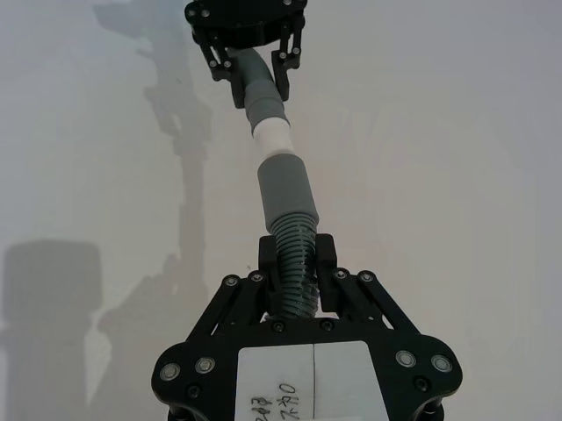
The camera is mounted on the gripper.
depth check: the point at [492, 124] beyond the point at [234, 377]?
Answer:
Yep.
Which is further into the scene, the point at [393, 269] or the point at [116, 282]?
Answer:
The point at [393, 269].
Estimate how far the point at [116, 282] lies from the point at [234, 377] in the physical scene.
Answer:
186 millimetres.
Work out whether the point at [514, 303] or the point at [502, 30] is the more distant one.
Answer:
The point at [502, 30].
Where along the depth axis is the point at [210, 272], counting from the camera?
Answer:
310 millimetres.
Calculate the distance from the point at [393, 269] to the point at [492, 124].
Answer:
248 millimetres.
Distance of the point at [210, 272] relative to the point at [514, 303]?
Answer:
382 millimetres.
